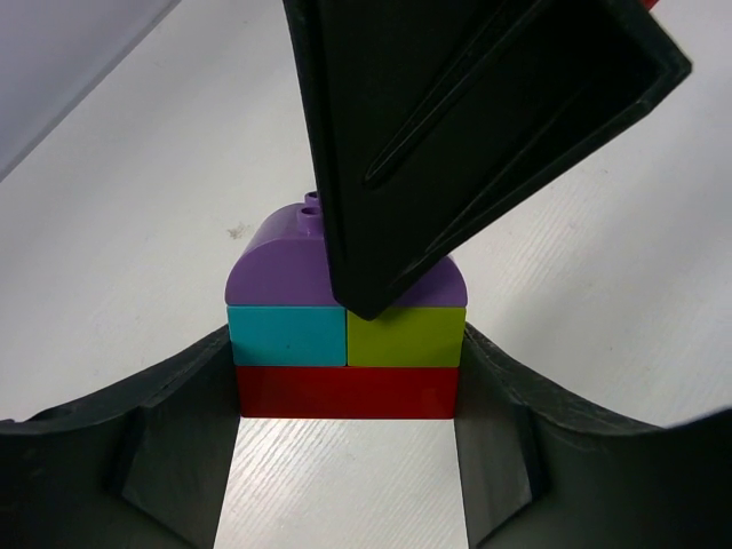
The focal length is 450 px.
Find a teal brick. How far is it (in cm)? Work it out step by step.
Position in the image: (270, 336)
Edge pixels: (230, 335), (345, 336)
Size in pixels = √((345 − 230)² + (336 − 335)²) = 115 px
Physical size ≈ 3.1 cm
Depth = focal length × physical size / size in pixels = 450 × 3.1 / 115 = 12.1 cm
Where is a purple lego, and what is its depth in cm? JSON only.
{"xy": [280, 269], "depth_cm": 11.3}
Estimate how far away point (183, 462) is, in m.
0.094
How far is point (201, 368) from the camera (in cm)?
10.4
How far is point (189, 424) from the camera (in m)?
0.096
